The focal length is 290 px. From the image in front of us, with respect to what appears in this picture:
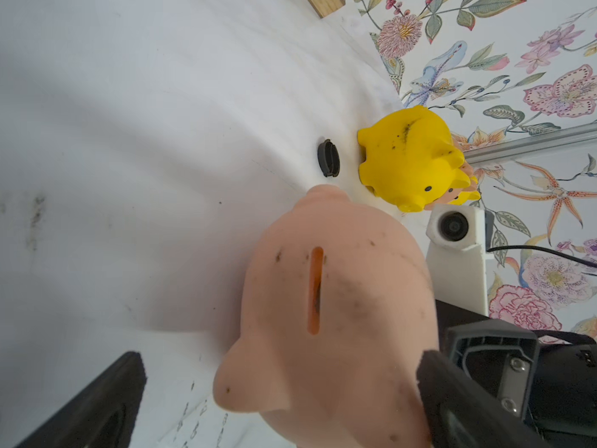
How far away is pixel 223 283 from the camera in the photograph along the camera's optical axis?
0.162m

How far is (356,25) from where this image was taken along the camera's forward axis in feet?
1.385

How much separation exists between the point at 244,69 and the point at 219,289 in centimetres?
14.1

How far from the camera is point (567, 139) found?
75.1 centimetres

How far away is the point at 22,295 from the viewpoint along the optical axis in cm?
9.0

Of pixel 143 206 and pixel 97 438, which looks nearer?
pixel 97 438

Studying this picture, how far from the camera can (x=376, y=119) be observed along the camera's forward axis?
1.471 feet

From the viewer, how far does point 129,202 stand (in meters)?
0.121

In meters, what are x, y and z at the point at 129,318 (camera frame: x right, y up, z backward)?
(-0.071, -0.037, -0.118)

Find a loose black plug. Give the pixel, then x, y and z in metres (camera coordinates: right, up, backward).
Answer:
[329,159], at (0.029, 0.060, -0.281)

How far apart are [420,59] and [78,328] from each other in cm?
69.6

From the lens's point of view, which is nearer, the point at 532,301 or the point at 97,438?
the point at 97,438

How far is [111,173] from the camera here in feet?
0.382

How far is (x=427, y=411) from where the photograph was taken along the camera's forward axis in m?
0.098

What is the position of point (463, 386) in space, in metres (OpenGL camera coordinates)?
(0.044, -0.041, -0.082)

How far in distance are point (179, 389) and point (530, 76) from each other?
0.820 m

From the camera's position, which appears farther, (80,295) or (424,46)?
(424,46)

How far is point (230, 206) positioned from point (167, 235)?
4.5 cm
